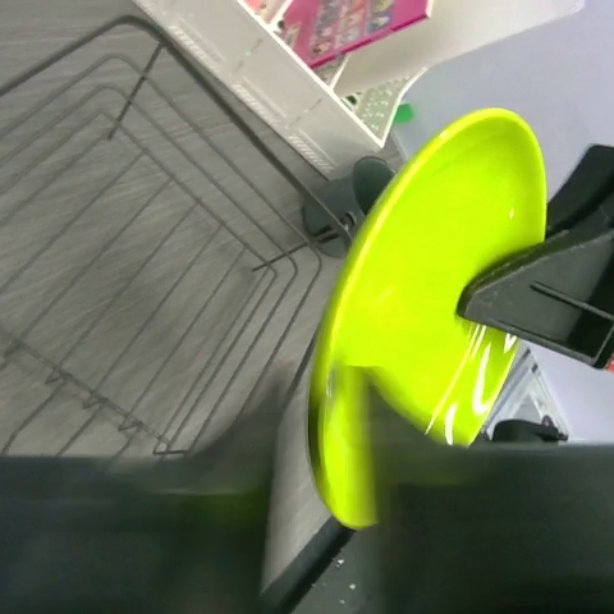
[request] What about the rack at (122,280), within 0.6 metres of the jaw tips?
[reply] yes
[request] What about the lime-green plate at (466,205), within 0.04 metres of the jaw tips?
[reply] no
